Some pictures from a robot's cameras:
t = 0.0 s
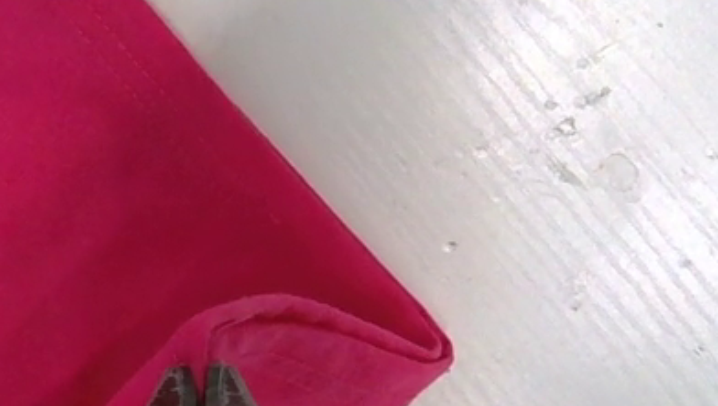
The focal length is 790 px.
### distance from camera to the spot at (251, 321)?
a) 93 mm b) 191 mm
b

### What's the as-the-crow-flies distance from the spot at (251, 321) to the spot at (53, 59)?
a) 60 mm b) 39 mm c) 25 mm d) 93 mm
d

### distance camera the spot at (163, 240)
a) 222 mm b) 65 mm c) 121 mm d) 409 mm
a

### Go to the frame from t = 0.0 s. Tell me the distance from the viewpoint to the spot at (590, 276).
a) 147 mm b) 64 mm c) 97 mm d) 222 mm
d

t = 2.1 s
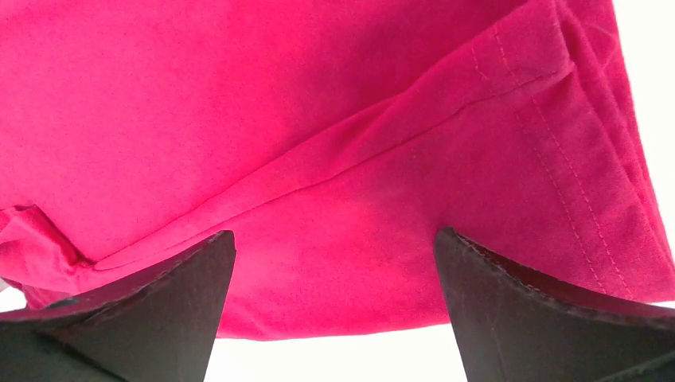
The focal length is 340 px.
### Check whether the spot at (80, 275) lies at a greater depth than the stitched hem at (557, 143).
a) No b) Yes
b

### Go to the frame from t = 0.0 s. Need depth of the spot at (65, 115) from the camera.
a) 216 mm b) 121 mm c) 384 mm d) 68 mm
a

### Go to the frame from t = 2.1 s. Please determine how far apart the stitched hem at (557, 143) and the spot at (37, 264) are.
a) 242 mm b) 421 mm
b

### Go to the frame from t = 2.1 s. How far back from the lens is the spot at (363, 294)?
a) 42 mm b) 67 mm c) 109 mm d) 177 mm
d

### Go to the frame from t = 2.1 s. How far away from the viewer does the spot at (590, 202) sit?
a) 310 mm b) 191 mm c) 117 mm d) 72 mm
c

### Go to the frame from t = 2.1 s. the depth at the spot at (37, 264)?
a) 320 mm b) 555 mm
a

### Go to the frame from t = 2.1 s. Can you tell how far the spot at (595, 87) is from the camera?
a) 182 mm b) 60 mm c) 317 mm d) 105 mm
d

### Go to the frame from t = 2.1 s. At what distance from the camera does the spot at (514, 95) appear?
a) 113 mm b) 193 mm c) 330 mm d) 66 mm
a

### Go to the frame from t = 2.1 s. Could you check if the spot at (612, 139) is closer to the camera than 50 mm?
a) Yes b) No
b

